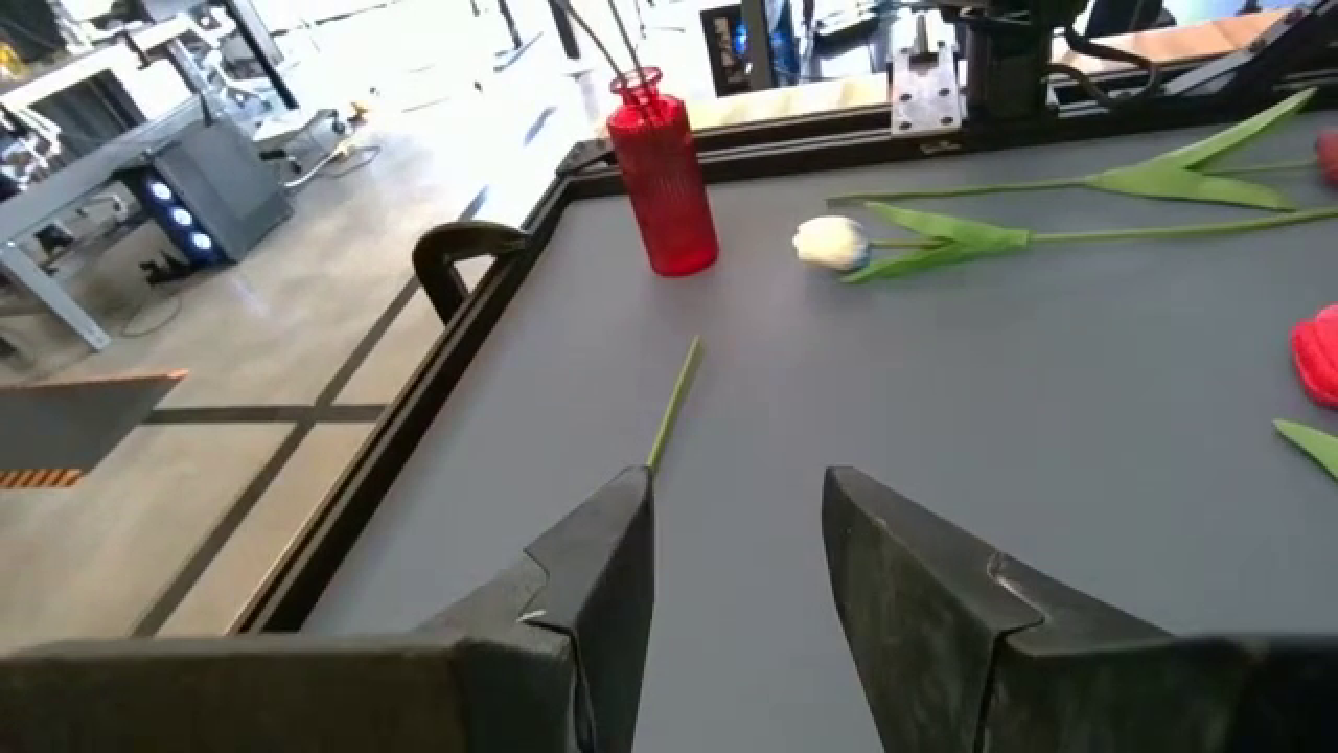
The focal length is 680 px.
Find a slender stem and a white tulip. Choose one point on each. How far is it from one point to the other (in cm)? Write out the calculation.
Slender stem: at (695, 348), depth ≈ 42.1 cm
White tulip: at (828, 239), depth ≈ 42.8 cm
Gap across the image ≈ 10.9 cm
Depth gap = 42.8 - 42.1 = 0.7 cm
Distance = √(gap across the image² + depth gap²) = √(10.9² + 0.7²) = 10.9 cm
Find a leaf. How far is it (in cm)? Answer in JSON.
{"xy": [1159, 180], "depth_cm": 41.7}
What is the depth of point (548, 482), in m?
0.373
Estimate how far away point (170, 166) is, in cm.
262.3
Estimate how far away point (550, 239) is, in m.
0.575
